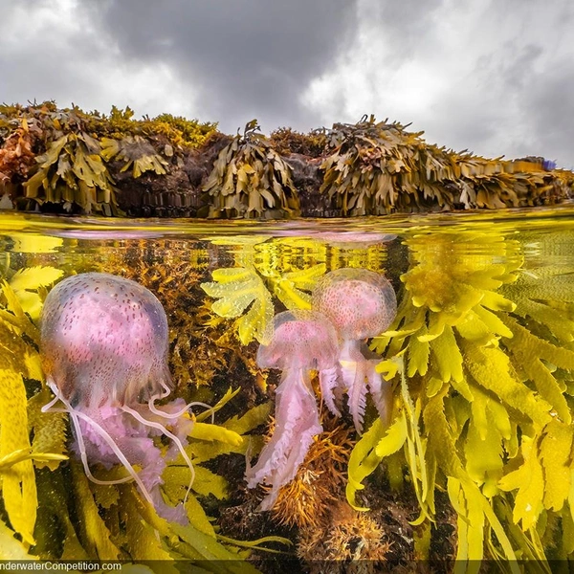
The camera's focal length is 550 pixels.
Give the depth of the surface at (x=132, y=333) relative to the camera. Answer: 12.7 in
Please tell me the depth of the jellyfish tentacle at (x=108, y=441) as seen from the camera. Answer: 12.3 in
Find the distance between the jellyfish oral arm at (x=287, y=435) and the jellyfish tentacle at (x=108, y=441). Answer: 4.2 in
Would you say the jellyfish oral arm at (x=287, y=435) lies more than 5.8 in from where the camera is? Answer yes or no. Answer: yes
